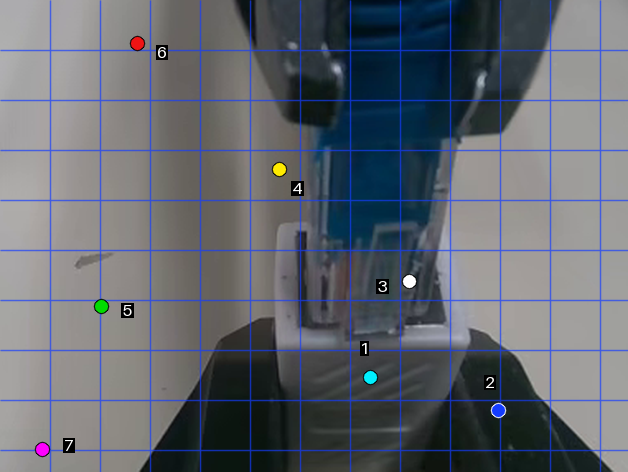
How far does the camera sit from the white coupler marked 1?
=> Somewhere near 7.0cm.
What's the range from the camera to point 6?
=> It's 17.3cm away.
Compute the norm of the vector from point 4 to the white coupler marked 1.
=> It's about 7.6cm.
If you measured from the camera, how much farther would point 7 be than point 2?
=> 2.6cm, approximately.
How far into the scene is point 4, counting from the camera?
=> 13.9cm, roughly.
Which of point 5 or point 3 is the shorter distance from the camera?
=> That's point 3.
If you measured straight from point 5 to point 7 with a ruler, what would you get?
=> The distance is about 2.7cm.
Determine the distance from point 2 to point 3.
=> ~1.7cm
